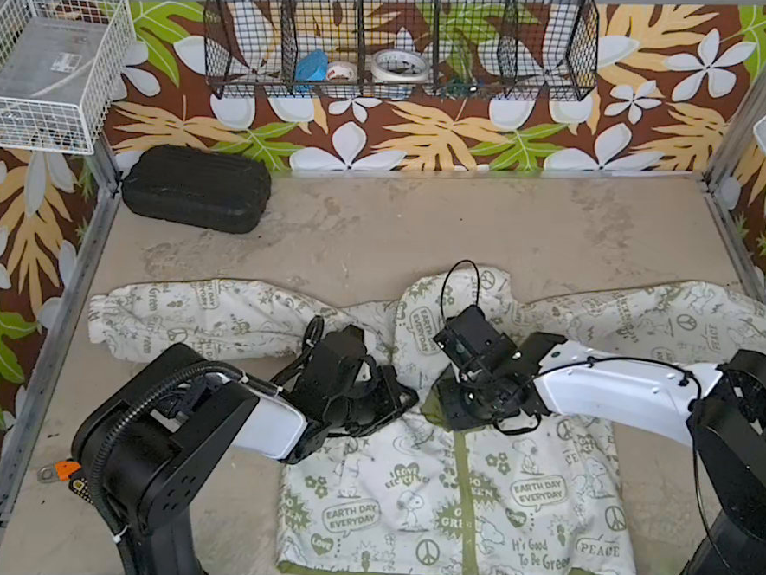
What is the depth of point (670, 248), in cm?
113.0
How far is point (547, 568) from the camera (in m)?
0.798
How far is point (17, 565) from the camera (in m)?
0.811
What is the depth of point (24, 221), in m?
0.990
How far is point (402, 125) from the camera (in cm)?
118.8
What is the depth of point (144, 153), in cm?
119.5
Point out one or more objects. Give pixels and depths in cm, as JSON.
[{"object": "white wire basket", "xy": [42, 65], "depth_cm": 88.0}, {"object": "blue object in basket", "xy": [312, 67], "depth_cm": 94.7}, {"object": "black wire basket", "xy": [528, 29], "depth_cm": 99.4}, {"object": "black zippered case", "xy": [214, 190], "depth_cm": 114.0}, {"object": "white tape roll", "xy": [387, 65], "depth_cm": 100.1}]
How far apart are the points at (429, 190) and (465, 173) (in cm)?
9.9
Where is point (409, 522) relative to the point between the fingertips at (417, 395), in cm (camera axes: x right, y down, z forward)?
-1.6, 14.0, -10.7
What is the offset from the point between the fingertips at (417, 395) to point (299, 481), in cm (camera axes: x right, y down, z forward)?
-16.5, 9.8, -7.8
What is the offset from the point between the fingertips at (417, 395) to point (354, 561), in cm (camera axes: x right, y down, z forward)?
-8.7, 17.5, -13.8
